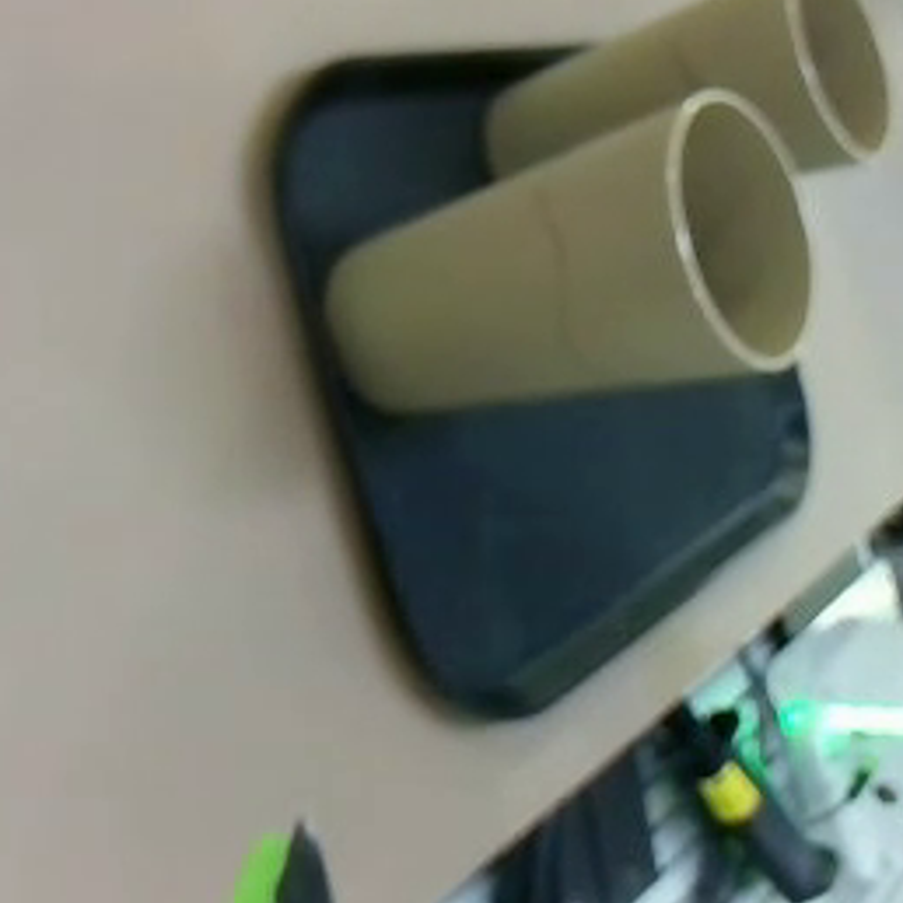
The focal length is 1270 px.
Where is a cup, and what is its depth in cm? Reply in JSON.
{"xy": [645, 260], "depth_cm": 35.3}
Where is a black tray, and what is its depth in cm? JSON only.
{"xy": [537, 526], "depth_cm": 52.0}
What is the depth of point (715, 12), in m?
0.465
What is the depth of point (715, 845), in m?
0.834
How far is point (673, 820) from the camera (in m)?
0.803
